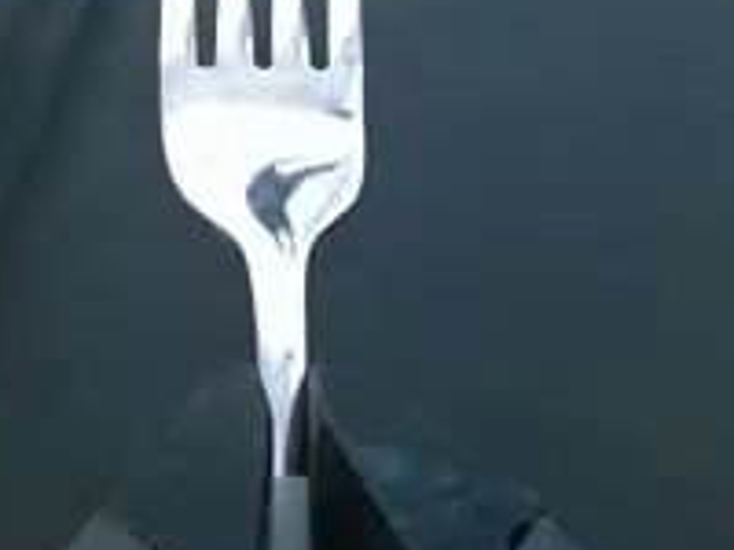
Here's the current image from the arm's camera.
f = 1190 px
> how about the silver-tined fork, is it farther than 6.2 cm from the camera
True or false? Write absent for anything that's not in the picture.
true
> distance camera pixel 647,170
18.5 cm
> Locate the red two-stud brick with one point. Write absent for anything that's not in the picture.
absent
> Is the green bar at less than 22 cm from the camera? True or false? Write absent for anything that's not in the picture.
absent
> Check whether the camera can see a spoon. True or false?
false
